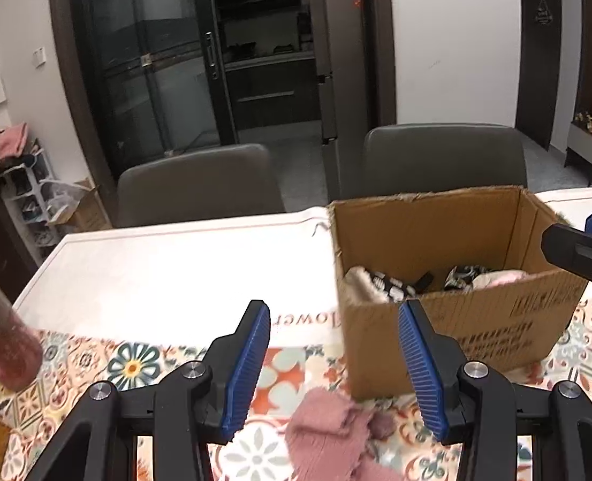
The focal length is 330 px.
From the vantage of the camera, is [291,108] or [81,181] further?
[291,108]

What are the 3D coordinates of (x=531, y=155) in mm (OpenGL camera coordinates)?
(1988, 716, -2214)

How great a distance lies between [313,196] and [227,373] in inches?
82.08

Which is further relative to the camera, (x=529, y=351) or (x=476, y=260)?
(x=476, y=260)

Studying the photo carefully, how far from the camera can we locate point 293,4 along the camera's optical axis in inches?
106.37

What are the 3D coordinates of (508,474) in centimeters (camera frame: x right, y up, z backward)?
(3.9, -4.7, -4.2)

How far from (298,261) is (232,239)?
0.463 ft

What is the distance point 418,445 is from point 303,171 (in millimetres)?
2335

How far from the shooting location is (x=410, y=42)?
1.069 meters

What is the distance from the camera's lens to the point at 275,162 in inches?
105.90

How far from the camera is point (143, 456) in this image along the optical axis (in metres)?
0.276

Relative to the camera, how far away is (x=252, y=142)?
3147mm

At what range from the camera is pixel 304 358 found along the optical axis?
36.4cm

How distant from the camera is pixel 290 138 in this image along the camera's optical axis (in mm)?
3080

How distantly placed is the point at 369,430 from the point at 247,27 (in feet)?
11.954

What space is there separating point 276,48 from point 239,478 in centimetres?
353.6

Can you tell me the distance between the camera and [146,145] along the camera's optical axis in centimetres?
154.4

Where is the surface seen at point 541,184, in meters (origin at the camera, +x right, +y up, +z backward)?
(1.727, 0.381, -1.836)

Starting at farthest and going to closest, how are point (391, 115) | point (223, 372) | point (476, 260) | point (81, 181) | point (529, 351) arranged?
point (81, 181)
point (391, 115)
point (476, 260)
point (529, 351)
point (223, 372)

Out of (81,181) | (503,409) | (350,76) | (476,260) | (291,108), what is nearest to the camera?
(503,409)

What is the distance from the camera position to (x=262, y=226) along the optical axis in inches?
23.53

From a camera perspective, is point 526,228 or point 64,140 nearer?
point 526,228

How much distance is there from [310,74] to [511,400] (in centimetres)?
330.3
